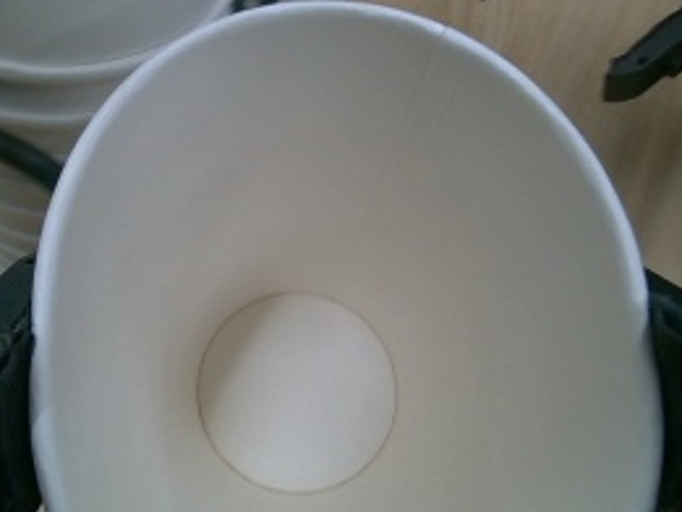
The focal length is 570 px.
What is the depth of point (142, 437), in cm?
9.5
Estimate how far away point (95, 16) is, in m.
0.114
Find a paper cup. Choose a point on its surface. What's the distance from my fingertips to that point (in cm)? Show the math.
Where the fingertips would meet: at (309, 276), depth ~ 11.2 cm
Paper cup: at (333, 346), depth ~ 16.1 cm
Ahead = object depth - fingertip depth = 16.1 - 11.2 = 4.9 cm
Right of the fingertips ~ 1.1 cm
Down from the fingertips ~ 2.0 cm
Distance = sqrt(ahead**2 + right**2 + down**2) = sqrt(4.9**2 + 1.1**2 + 2.0**2) = 5.4 cm
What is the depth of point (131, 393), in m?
0.096
